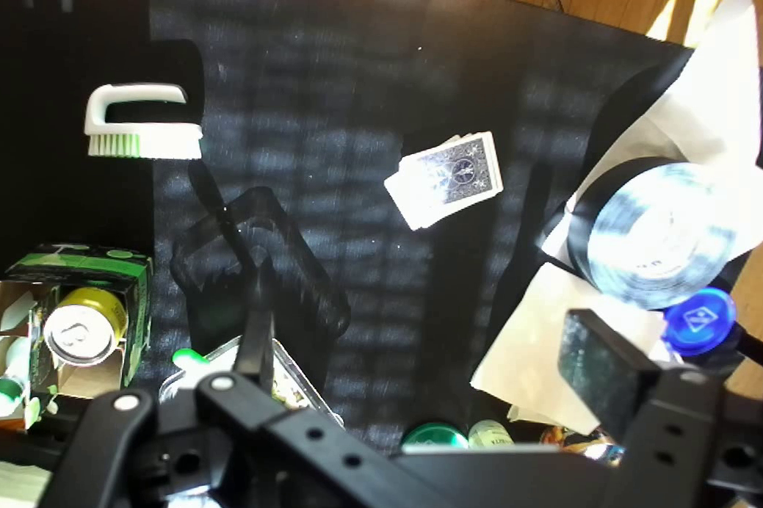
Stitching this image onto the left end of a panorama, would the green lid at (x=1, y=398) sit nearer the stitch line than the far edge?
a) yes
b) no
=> b
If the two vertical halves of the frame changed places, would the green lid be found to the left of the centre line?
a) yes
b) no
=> b
